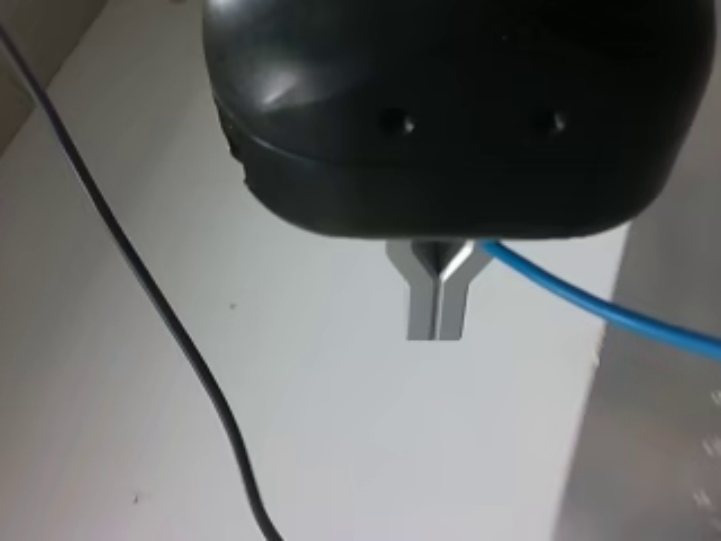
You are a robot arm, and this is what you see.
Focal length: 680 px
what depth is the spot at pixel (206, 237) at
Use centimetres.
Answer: Looks like 154.0 cm.
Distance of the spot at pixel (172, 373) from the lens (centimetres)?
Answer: 137.2 cm.
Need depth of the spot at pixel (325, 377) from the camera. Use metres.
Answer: It's about 1.167 m away.
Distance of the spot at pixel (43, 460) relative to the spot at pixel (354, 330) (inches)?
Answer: Somewhere around 28.4 in.
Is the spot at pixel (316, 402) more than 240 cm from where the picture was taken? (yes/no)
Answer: No
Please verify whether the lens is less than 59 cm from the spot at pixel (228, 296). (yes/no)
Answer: No
